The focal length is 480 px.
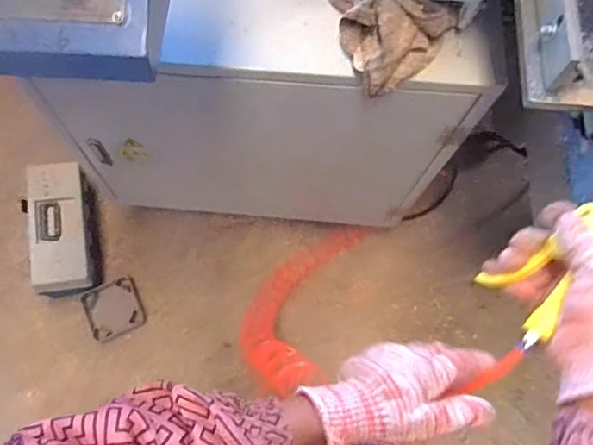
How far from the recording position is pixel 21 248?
1.33m

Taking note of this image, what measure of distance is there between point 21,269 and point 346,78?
108.2cm

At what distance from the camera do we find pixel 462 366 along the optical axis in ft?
1.38

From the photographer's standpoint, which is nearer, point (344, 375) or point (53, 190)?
point (344, 375)

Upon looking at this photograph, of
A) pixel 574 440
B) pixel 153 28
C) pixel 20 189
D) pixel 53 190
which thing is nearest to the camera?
pixel 574 440

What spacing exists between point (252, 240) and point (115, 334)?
46.4 centimetres

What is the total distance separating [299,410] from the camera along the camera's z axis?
1.307 feet

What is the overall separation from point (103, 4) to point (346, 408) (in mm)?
376

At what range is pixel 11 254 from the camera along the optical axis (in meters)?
1.32

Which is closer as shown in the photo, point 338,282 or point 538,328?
point 538,328

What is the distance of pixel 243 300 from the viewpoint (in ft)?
4.35

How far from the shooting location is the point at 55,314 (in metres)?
1.24

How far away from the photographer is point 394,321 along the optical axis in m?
1.39

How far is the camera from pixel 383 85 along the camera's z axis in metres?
0.73

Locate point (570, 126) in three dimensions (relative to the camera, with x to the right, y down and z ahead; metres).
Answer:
(0.359, -0.127, 0.688)

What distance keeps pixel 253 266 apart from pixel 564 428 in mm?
1082

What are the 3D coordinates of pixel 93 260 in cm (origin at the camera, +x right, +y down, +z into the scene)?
(-55.1, 10.4, 126.1)

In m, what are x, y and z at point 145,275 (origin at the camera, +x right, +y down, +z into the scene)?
(-0.442, 0.155, 1.372)

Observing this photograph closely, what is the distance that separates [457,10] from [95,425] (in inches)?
29.20

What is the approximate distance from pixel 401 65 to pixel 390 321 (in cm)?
83.7

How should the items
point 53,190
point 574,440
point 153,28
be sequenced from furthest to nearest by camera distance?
point 53,190, point 153,28, point 574,440

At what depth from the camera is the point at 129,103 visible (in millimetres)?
1062

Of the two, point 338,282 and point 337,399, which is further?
point 338,282
